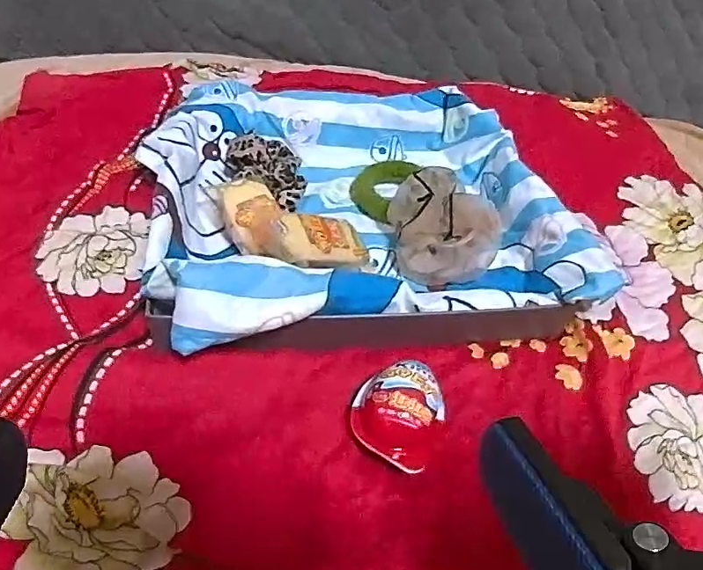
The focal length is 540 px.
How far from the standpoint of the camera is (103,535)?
25.5 centimetres

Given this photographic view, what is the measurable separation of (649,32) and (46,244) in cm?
88.5

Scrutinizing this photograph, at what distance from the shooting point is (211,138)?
46.0 centimetres

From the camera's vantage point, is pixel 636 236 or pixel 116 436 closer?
pixel 116 436

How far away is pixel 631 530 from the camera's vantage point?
7.6 centimetres

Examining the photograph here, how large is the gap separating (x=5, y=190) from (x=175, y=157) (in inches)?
6.71

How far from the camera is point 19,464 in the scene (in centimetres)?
8.9

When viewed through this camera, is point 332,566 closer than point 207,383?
Yes

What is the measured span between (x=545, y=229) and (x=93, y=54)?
592 mm

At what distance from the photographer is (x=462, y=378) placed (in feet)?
1.196

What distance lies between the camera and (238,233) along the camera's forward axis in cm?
38.7

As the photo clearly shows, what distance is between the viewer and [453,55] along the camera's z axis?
715 mm

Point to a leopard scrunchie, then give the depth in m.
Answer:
(268, 170), 0.438 m

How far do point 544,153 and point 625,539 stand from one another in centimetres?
55.2

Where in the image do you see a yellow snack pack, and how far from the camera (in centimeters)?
(293,233), 35.1 centimeters

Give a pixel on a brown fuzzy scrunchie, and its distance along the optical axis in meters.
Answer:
[443,229], 0.405 meters

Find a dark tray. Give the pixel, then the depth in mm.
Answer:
[353,333], 356 mm

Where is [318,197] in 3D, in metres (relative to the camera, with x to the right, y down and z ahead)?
(-0.028, -0.075, 0.466)

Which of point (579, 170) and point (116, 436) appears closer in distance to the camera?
point (116, 436)

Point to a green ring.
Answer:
(368,186)

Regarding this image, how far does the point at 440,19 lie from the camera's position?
68.1cm

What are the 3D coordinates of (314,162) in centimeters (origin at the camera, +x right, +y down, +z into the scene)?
(-3.3, -11.5, 50.0)

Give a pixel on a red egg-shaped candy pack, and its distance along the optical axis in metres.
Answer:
(398, 412), 0.301 metres
